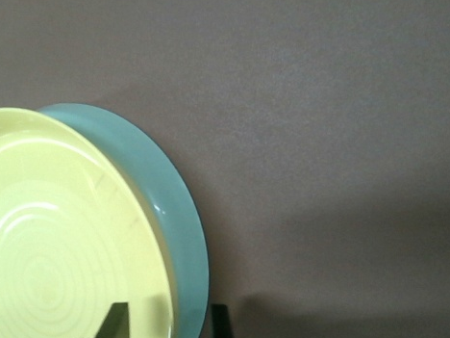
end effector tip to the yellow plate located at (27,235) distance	11.0 centimeters.
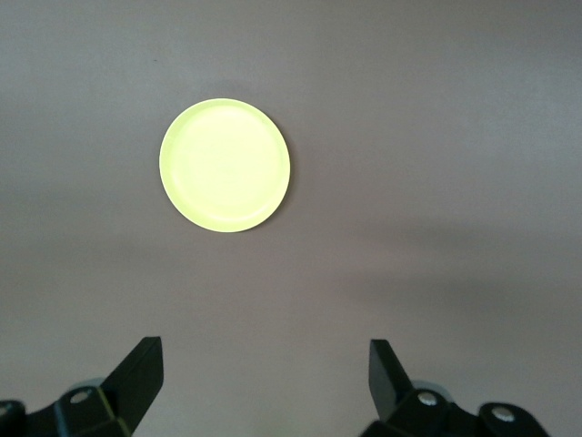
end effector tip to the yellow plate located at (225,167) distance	37.7 centimeters.
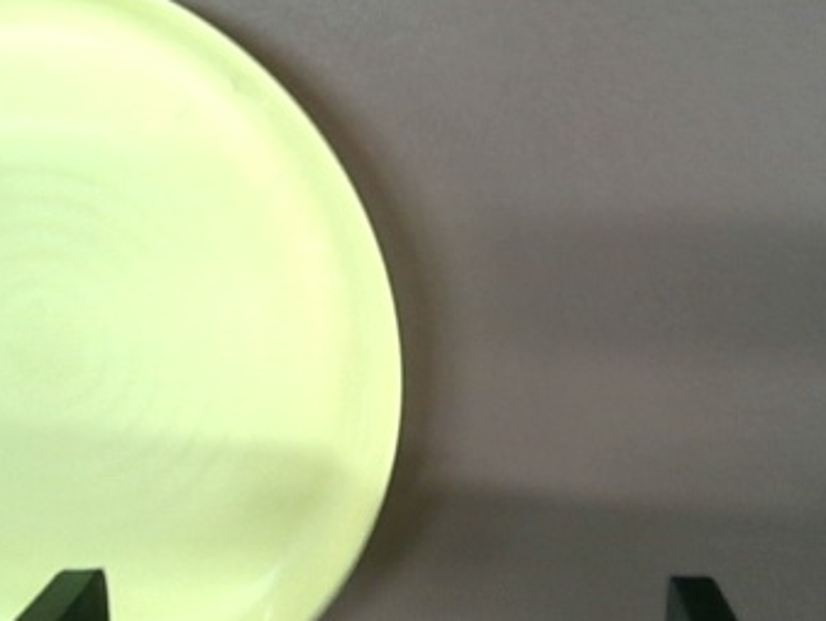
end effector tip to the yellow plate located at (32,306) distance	12.0 centimeters.
